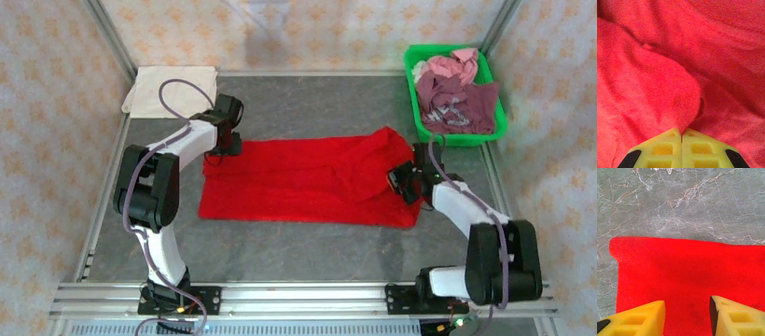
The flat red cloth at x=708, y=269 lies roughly 0.043 meters from the fingertips.
